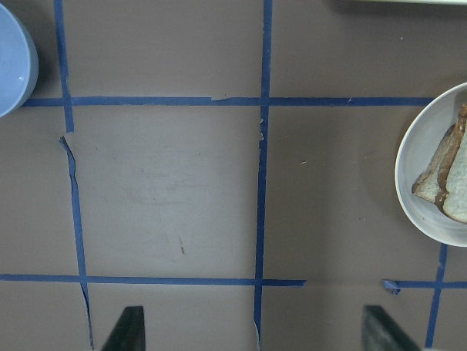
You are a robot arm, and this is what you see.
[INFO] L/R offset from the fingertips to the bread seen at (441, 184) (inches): right: 9.7
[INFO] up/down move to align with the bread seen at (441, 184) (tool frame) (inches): up: 1.2
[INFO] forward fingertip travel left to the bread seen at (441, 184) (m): 0.273
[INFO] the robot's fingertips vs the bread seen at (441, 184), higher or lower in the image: lower
